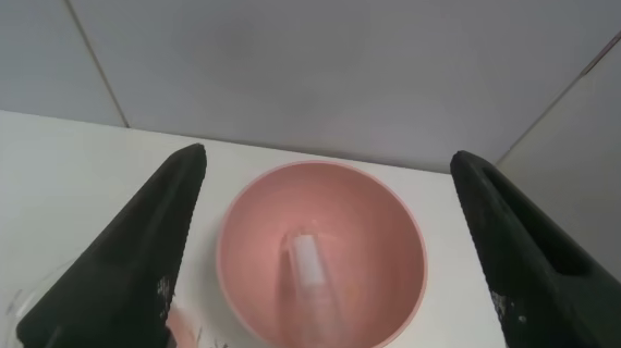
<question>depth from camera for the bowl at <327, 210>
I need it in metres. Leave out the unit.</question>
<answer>0.315</answer>
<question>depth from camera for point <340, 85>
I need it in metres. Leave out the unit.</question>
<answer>0.309</answer>
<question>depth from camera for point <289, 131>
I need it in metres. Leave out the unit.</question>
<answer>0.364</answer>
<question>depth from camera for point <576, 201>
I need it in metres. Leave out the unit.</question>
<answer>0.369</answer>
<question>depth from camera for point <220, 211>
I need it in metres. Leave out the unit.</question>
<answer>0.338</answer>
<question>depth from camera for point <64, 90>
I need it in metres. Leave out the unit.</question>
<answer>0.342</answer>
